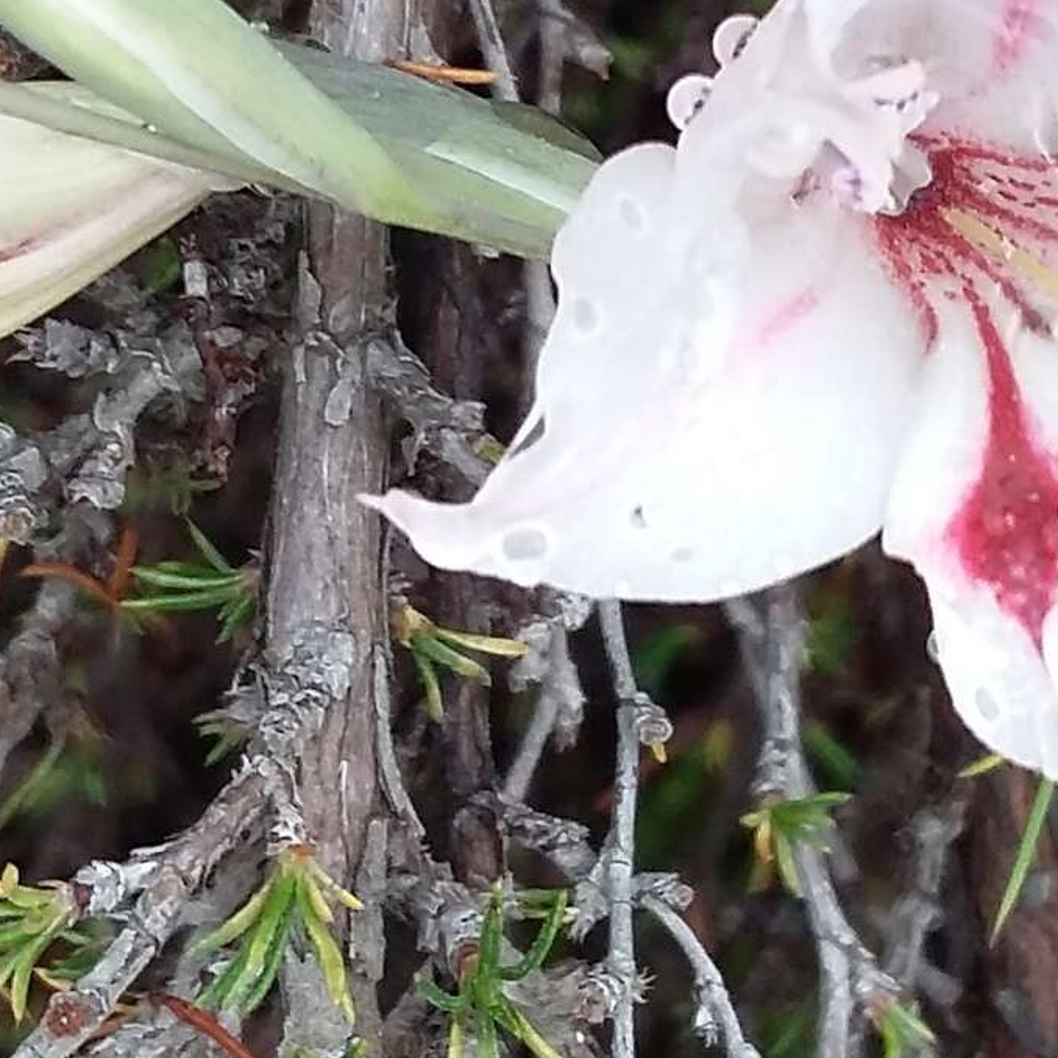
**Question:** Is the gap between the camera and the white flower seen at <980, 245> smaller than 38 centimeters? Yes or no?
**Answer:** Yes

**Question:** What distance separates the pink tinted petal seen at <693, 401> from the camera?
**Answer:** ~18.6 centimeters

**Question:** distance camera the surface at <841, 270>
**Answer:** ~19.6 centimeters

